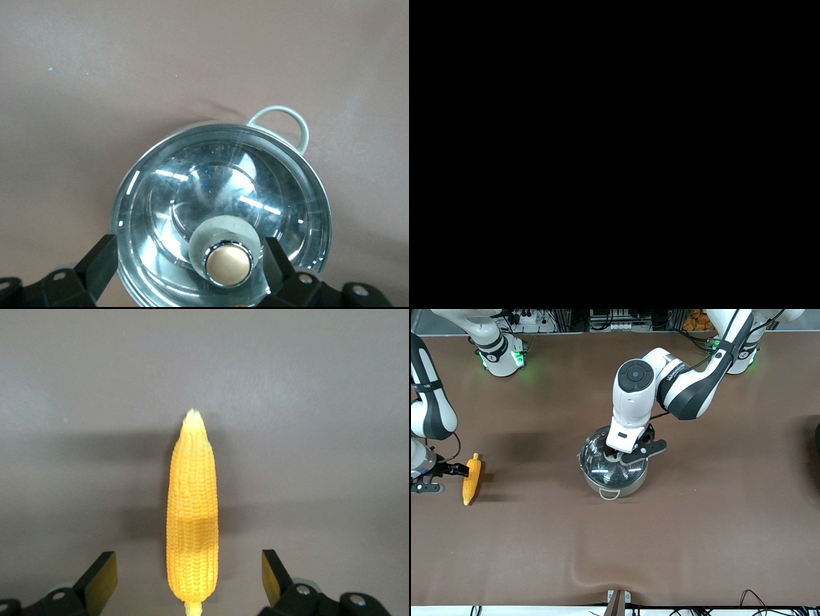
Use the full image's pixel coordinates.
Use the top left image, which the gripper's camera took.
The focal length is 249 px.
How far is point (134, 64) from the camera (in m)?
0.373
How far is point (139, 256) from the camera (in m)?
0.279
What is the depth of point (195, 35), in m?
0.370
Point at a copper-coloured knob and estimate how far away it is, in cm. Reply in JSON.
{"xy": [229, 264], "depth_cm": 20.9}
